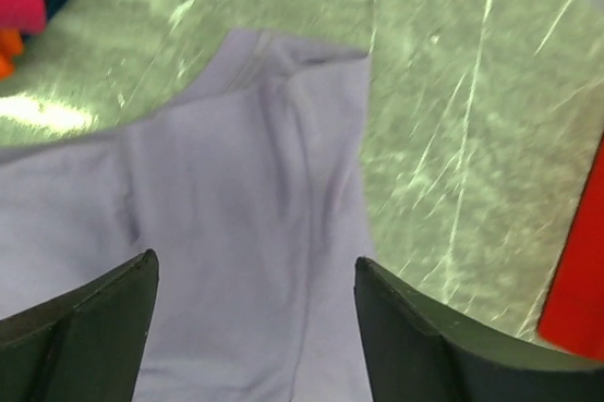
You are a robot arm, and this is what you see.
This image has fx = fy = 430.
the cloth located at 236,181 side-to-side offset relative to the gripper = Left by 19 mm
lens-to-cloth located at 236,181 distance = 275 mm
